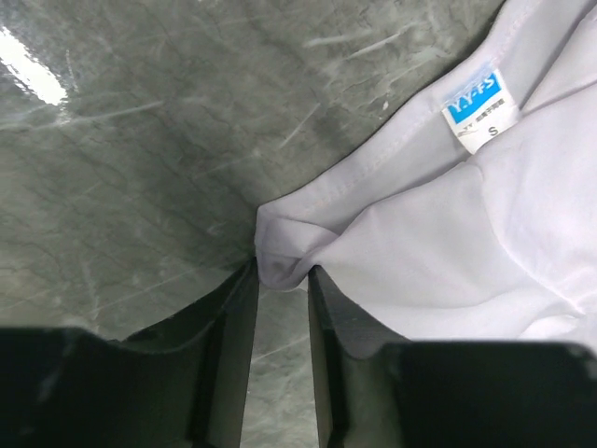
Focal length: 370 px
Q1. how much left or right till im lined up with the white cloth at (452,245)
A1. 3.5 in to the right

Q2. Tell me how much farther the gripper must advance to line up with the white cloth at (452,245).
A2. 1.4 in

